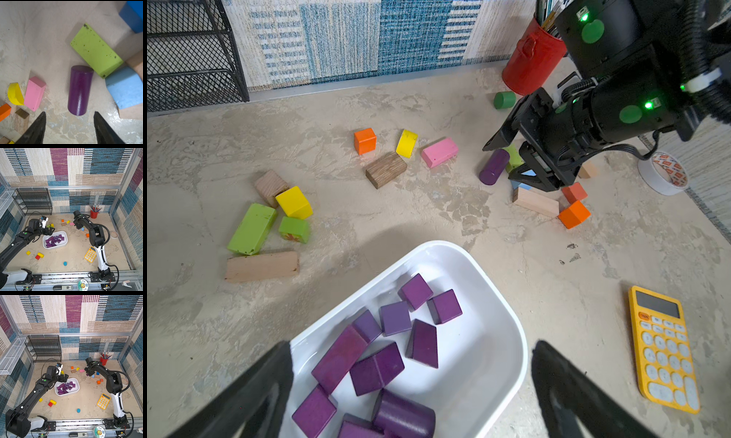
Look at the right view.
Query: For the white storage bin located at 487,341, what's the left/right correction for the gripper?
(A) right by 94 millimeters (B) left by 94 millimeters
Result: A
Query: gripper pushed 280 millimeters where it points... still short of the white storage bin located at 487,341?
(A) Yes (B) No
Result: B
